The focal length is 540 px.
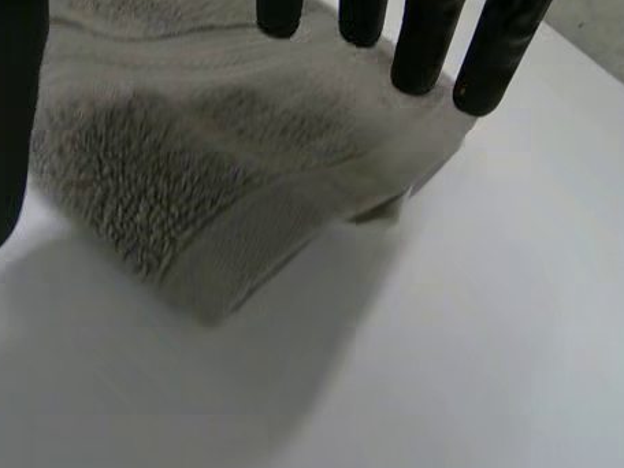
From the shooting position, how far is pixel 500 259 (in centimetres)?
24.6

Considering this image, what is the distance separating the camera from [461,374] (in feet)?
0.634

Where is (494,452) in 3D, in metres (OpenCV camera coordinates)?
(0.058, 0.070, 0.181)

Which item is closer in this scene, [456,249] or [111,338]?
[111,338]

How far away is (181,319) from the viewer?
0.490 feet

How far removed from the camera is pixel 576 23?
0.583 metres

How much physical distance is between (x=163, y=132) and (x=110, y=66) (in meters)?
0.036

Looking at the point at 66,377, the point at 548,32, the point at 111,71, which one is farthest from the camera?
the point at 548,32

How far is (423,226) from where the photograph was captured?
23.4 cm

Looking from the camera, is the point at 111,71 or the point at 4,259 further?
the point at 111,71

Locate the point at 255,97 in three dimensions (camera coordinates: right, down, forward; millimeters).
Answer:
(-24, -58, 228)

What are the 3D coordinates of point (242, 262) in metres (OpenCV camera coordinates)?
(-0.022, 0.009, 0.173)

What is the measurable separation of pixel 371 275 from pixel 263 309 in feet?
0.164

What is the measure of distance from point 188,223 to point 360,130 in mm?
113

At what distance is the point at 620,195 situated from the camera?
367mm

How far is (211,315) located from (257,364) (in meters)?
0.019

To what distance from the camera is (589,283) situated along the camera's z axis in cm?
27.4

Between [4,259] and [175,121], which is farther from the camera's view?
[175,121]

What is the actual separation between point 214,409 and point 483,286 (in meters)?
0.133

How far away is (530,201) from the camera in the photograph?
295mm

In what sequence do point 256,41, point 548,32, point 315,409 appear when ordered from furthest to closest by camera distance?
1. point 548,32
2. point 256,41
3. point 315,409

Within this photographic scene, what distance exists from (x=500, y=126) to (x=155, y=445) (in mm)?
285

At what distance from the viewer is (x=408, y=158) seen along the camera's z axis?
25.9 cm
